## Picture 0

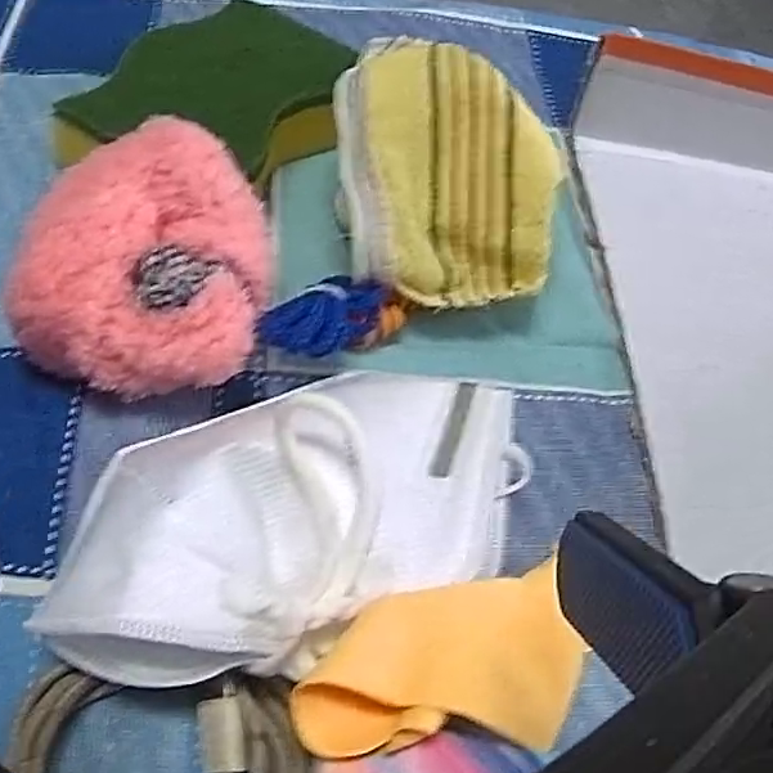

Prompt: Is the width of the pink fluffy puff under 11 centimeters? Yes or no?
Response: Yes.

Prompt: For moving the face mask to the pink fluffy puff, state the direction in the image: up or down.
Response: Up.

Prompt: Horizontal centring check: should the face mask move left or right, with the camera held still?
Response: Right.

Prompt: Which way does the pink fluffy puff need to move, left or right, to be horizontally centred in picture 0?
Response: Right.

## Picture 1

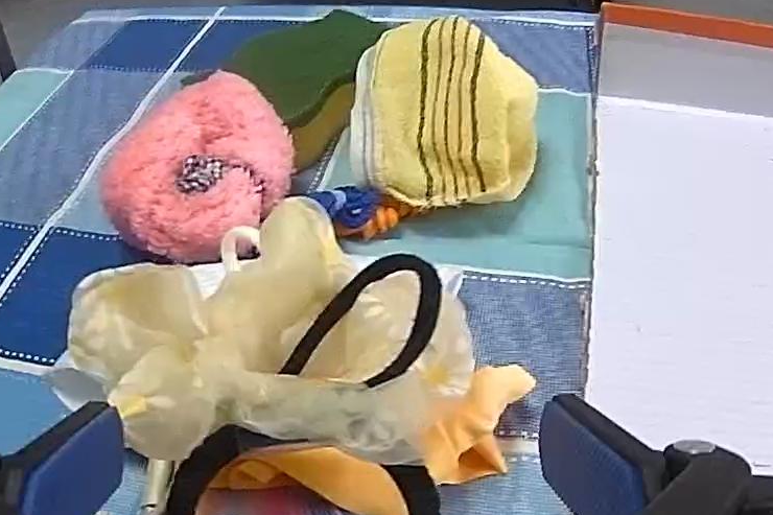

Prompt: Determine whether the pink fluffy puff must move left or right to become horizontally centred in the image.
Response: Right.

